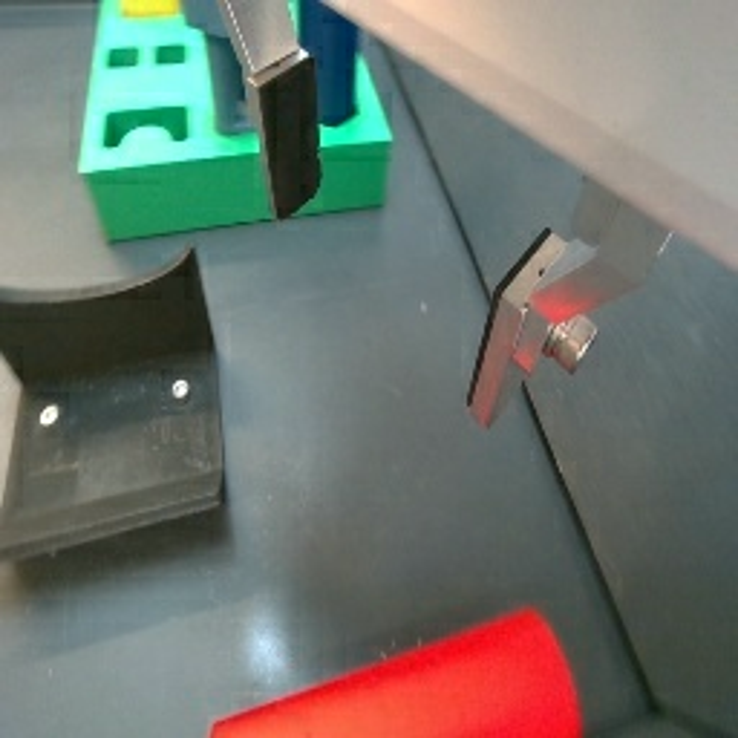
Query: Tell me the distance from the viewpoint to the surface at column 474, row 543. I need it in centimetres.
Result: 26.5
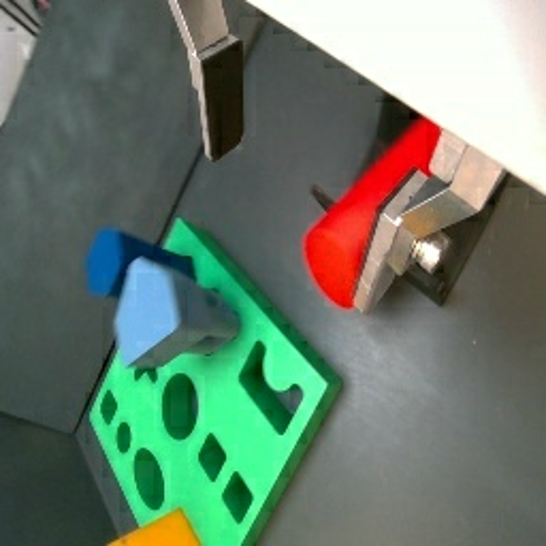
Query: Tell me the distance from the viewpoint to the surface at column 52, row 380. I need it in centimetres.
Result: 48.1
